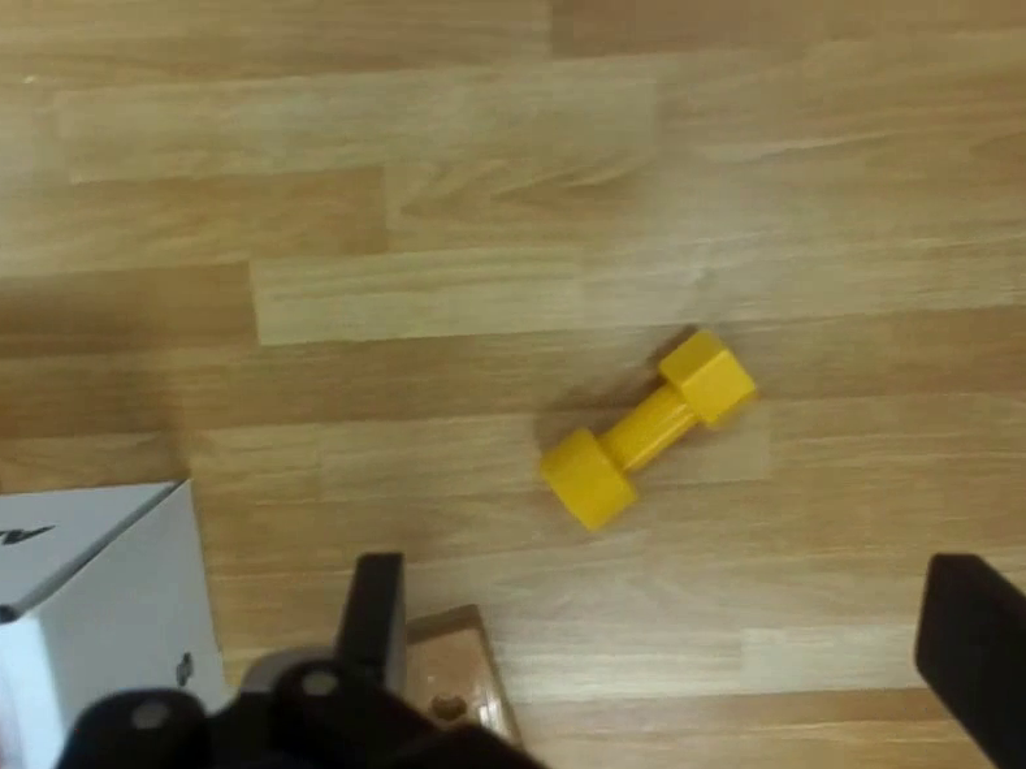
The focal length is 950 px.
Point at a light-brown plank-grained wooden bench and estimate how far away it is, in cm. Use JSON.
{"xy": [892, 197], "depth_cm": 30.0}
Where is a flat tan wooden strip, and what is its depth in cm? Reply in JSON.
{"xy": [449, 670], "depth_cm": 33.9}
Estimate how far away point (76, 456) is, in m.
0.329
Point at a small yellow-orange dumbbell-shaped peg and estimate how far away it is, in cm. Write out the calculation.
Location: (654, 427)
Endpoints: (562, 500), (735, 358)
Apparent size = √((735 − 562)² + (500 − 358)²) = 224 px
Actual size ≈ 6.8 cm
Distance = focal length × actual size / apparent size = 950 × 6.8 / 224 = 28.8 cm
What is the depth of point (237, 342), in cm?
31.7
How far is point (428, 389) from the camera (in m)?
0.320
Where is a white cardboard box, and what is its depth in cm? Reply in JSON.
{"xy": [138, 612], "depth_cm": 27.5}
